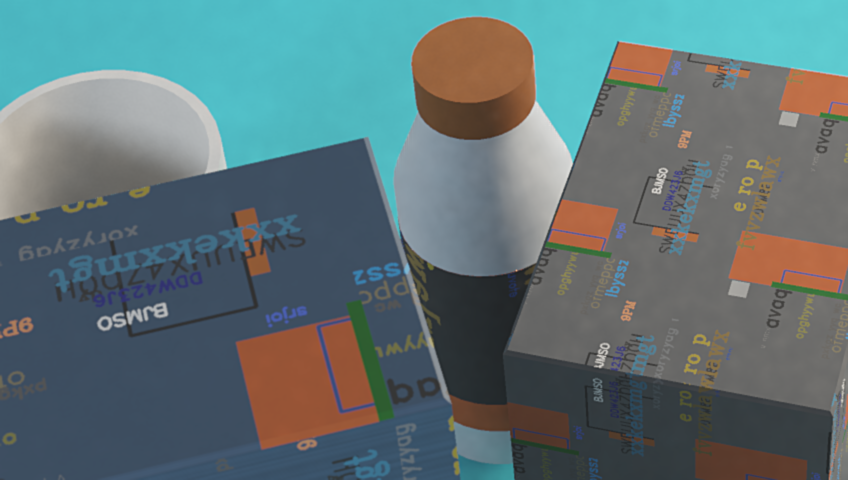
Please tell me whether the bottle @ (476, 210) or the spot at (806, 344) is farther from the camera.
the bottle @ (476, 210)
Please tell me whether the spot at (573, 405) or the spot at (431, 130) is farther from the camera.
the spot at (431, 130)
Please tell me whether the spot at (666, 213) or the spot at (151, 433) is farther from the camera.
the spot at (666, 213)
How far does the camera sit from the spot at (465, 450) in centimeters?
69.3 cm
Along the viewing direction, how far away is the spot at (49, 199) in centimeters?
69.5 cm
